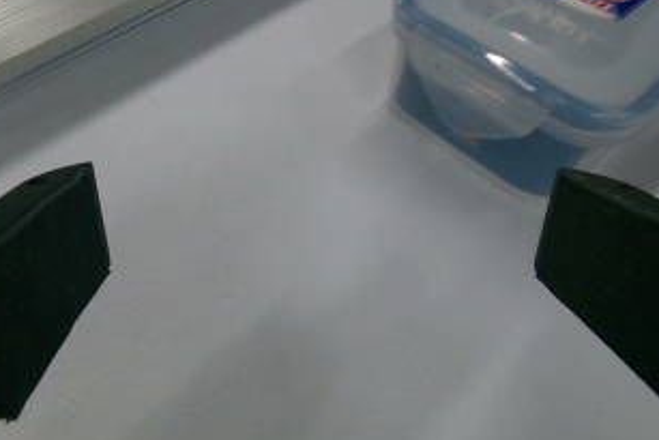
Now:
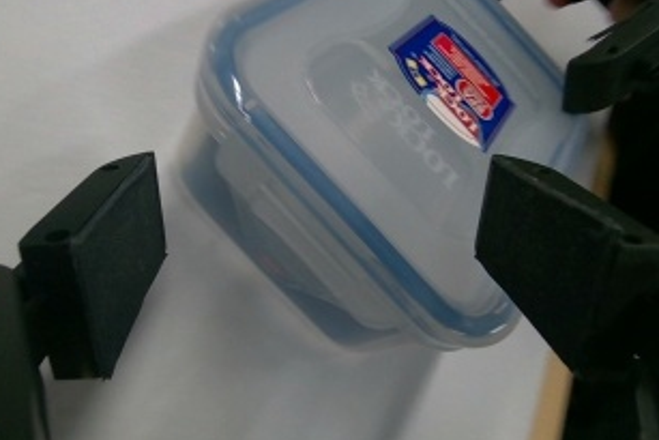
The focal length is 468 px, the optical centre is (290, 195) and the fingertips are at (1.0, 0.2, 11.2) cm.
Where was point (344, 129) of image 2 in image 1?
[489, 20]
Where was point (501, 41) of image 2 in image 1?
out of view
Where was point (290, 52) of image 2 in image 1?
out of view
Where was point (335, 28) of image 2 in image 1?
out of view
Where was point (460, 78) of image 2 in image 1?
out of view
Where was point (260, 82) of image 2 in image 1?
[428, 6]
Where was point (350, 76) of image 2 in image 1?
out of view
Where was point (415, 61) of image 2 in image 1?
out of view
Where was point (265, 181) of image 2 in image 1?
[439, 57]
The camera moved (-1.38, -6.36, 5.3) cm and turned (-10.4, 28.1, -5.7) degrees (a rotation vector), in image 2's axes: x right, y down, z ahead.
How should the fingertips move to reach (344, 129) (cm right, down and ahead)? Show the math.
Match in image 1: (489, 20)
Lens distortion: small
Corrected for the turn = (489, 20) rotated by (10.4, -28.1, 5.7) degrees = (274, -55)
Shift in y = -55 - 129 = -184 px
Pixels from centre = -55 - 195 = -250 px
Depth = (focal length · move down - pixels from centre · move ahead) / shift = (468 · (-6.36) - (-250) · 5.3) / (-184) = (-2976.48 - (-1325)) / (-184) = -1651.48 / (-184) = 9.0 cm
Right of the camera = (x - centre x) · depth / focal length = (344 - 290) · 9.0 / 468 = 1.0 cm
Down from the camera = (y - centre y) · depth / focal length = (129 - 195) · 9.0 / 468 = -1.3 cm
From the fingertips = (right, down, depth) - fingertips = (1.0, -1.3, 9.0) - (1.0, 0.2, 11.2) = (0.0, -1.5, -2.2) cm
Between the fingers? no
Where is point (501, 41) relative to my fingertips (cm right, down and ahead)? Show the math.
Match in image 1: out of view, so can't triangulate
Depth ≈ 14.5 cm
Right of the camera = (x - centre x) · depth / focal length = (501 - 290) · 14.5 / 468 = 6.5 cm
Down from the camera = (y - centre y) · depth / focal length = (41 - 195) · 14.5 / 468 = -4.8 cm
From the fingertips = (right, down, depth) - fingertips = (6.5, -4.8, 14.5) - (1.0, 0.2, 11.2) = (5.5, -5.0, 3.3) cm
Between the fingers? no
